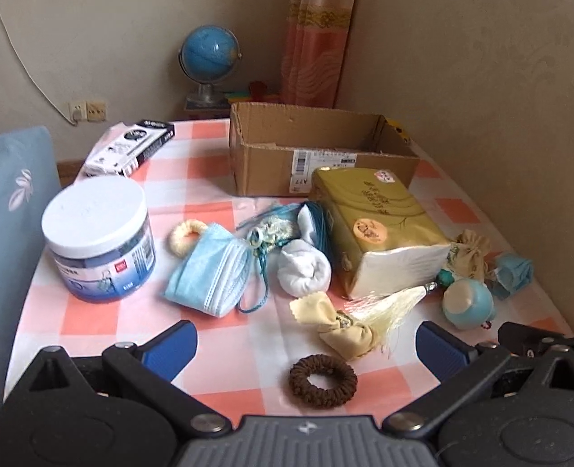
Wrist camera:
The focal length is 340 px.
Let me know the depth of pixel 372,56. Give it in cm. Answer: The depth is 75.1 cm.
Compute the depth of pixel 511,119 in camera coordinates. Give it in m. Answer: 0.380 m.
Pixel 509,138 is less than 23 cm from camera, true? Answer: No
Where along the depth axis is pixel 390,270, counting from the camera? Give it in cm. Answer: That's 27.9 cm.
